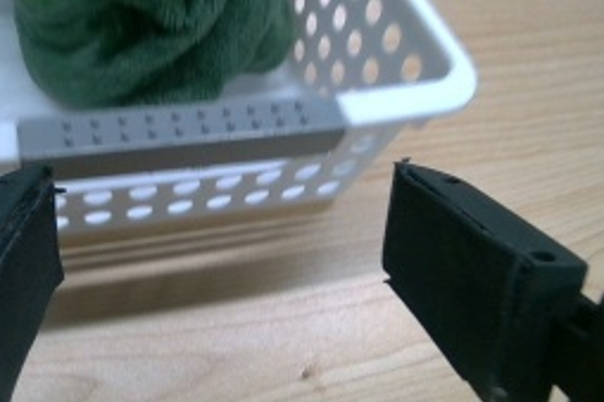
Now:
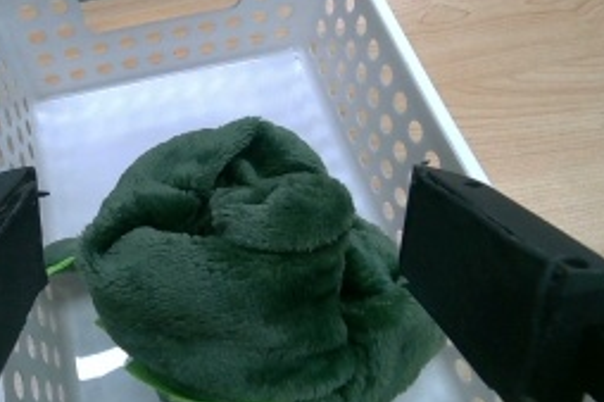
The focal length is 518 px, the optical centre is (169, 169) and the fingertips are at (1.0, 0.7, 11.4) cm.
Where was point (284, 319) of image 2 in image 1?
out of view
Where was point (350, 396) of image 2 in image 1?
[193, 0]
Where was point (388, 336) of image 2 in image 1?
out of view
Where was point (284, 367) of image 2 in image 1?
out of view
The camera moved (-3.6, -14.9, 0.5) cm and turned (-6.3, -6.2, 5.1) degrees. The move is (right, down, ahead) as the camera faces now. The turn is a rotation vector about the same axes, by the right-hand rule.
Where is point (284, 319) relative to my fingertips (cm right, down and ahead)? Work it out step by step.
In image 1: out of view, so can't triangulate
Estimated depth: about 13.8 cm
Right of the camera = (x - centre x) * depth / focal length = (284 - 169) * 13.8 / 518 = 3.1 cm
Down from the camera = (y - centre y) * depth / focal length = (319 - 169) * 13.8 / 518 = 4.0 cm
Offset = (right, down, depth) - fingertips = (3.1, 4.0, 13.8) - (1.0, 0.7, 11.4) = (2.1, 3.3, 2.4) cm
Between the fingers? no
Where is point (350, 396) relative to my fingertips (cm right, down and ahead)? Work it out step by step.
In image 1: (193, 0)
Lens distortion: small
With the camera's turn undone = (193, 0) rotated by (6.3, 6.2, -5.1) degrees = (233, -72)
Shift in y = -72 - 396 = -468 px
Pixels from centre = -72 - 169 = -241 px
Depth = (focal length * move down - pixels from centre * move ahead) / shift = (518 * (-14.9) - (-241) * 0.5) / (-468) = (-7718.2 - (-120.5)) / (-468) = -7597.7 / (-468) = 16.2 cm
Right of the camera = (x - centre x) * depth / focal length = (350 - 169) * 16.2 / 518 = 5.7 cm
Down from the camera = (y - centre y) * depth / focal length = (396 - 169) * 16.2 / 518 = 7.1 cm
Offset = (right, down, depth) - fingertips = (5.7, 7.1, 16.2) - (1.0, 0.7, 11.4) = (4.7, 6.4, 4.8) cm
Between the fingers? no
